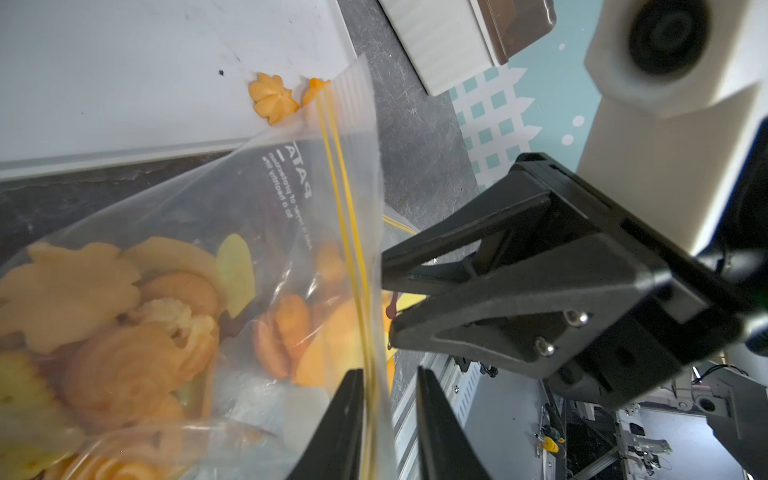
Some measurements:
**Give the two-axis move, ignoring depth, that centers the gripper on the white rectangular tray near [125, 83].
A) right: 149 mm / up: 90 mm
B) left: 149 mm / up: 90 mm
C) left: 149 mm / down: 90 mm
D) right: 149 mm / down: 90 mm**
B) left: 149 mm / up: 90 mm

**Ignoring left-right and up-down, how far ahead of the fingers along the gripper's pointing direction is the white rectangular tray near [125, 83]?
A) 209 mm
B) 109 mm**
B) 109 mm

